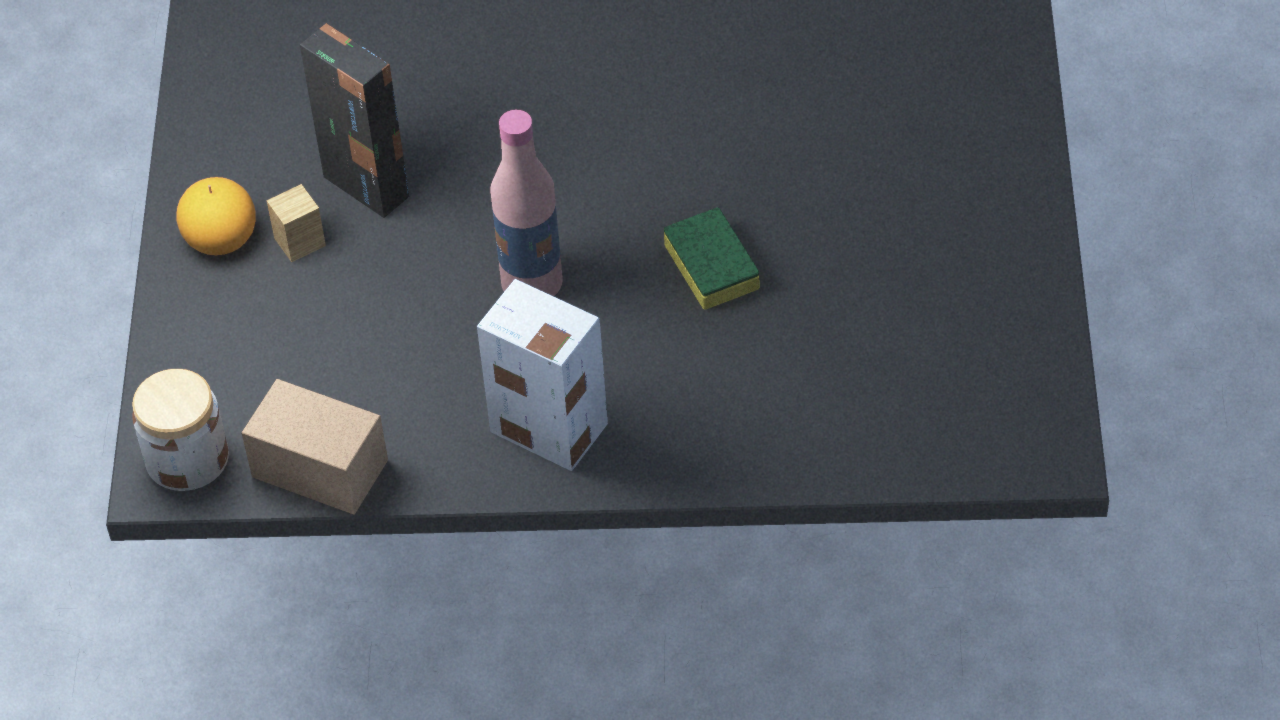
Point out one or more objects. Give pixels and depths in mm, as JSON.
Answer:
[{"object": "bottle", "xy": [525, 210], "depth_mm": 2891}]

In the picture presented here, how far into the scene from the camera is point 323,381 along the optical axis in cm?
295.4

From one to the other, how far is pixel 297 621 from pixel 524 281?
2.507 feet

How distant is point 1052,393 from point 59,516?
1329 mm

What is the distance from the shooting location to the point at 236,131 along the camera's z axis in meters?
3.152

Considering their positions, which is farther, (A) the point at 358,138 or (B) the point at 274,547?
(B) the point at 274,547

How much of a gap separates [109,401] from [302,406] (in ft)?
3.250

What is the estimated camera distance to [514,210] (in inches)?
113.83

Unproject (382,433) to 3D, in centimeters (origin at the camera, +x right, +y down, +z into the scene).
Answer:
(-23.7, 6.8, 285.8)

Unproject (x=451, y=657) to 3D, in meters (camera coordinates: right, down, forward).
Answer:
(-0.215, 0.339, 3.537)

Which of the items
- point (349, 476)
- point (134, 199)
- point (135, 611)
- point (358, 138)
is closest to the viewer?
point (349, 476)

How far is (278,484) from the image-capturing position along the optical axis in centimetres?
287.6

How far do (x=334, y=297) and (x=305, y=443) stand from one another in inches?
9.37

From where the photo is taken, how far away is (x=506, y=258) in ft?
9.700

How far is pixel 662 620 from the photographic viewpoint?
355.6cm

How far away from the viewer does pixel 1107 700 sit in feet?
11.384

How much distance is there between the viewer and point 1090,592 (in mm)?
3558

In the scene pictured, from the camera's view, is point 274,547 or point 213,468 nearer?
point 213,468
